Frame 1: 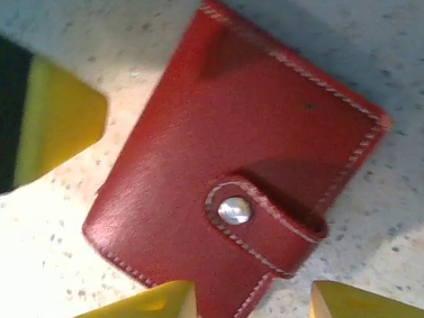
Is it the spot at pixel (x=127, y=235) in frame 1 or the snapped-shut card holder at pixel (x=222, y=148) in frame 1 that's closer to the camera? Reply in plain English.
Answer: Pretty sure it's the snapped-shut card holder at pixel (x=222, y=148) in frame 1.
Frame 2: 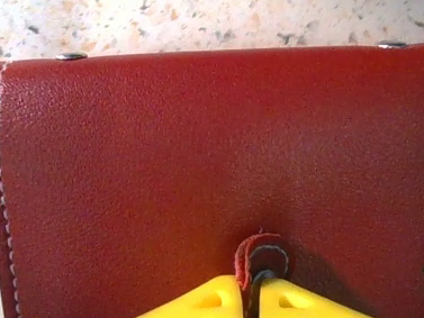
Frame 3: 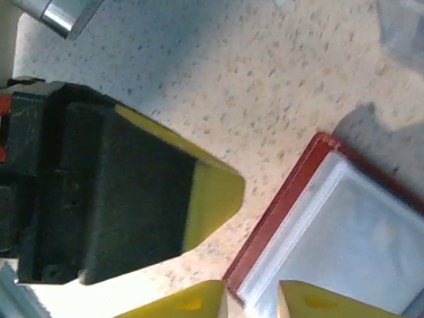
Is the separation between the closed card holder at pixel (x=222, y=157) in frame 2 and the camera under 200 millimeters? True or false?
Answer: true
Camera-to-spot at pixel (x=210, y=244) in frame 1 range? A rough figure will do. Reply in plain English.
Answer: It's about 158 millimeters away.
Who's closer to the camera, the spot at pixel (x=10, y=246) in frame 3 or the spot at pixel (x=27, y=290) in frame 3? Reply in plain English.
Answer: The spot at pixel (x=10, y=246) in frame 3, by the look of it.
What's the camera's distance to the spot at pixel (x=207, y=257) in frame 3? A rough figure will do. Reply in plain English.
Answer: 257 millimeters or so.
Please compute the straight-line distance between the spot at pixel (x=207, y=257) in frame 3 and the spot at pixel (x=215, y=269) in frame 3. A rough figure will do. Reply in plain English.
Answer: Roughly 8 millimeters in a straight line.
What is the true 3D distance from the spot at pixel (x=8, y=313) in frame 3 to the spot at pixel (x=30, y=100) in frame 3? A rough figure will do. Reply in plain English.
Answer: I get 323 millimeters.
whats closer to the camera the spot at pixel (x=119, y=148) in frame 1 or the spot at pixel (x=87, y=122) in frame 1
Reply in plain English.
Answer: The spot at pixel (x=87, y=122) in frame 1 is the nearer one.
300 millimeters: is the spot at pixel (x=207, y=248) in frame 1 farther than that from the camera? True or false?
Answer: false
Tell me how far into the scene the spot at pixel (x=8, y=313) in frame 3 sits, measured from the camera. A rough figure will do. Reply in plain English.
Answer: It's 389 millimeters away.
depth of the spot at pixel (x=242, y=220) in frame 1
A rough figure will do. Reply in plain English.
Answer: I'd estimate 146 millimeters.
